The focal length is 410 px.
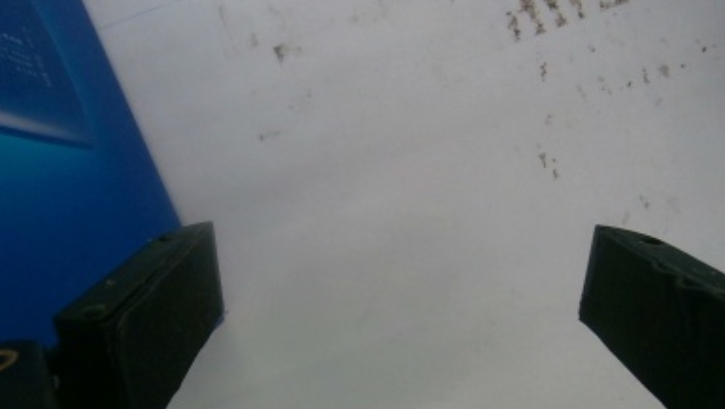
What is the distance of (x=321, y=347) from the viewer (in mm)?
220

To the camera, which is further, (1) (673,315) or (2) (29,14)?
(2) (29,14)

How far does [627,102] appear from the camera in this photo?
213mm

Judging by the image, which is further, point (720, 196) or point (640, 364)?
point (720, 196)

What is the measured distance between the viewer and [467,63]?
0.685 ft

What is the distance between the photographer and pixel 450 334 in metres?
0.221

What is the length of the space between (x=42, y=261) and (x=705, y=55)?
0.300 metres

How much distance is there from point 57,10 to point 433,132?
0.573 ft

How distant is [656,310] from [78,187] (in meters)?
0.167

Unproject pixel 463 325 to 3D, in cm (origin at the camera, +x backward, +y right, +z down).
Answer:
(-22.1, 5.5, 6.6)

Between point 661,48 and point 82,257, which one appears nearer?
point 82,257

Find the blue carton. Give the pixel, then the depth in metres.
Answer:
(44, 164), 0.127 metres

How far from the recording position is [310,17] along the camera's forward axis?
204mm

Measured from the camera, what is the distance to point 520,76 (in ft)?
0.690

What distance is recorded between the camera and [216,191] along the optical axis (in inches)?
8.28

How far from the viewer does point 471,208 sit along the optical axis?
0.707 ft

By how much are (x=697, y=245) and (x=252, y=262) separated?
24.0 centimetres

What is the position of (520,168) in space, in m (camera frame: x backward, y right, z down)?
(-0.215, 0.082, -0.019)
